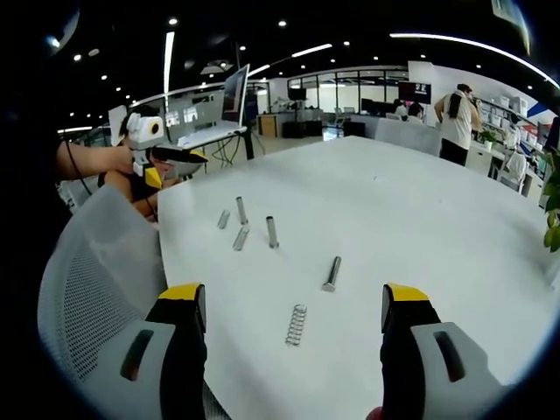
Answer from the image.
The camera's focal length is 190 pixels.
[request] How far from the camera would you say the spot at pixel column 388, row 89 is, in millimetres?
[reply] About 4124 millimetres
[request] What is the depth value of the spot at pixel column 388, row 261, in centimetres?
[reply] About 25.3 centimetres
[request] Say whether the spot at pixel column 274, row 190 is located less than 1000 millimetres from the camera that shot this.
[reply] Yes
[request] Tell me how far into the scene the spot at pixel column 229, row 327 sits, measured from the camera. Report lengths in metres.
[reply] About 0.184 metres
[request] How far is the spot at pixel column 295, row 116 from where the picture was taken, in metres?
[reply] About 4.843 metres
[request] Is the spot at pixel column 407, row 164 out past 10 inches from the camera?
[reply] Yes
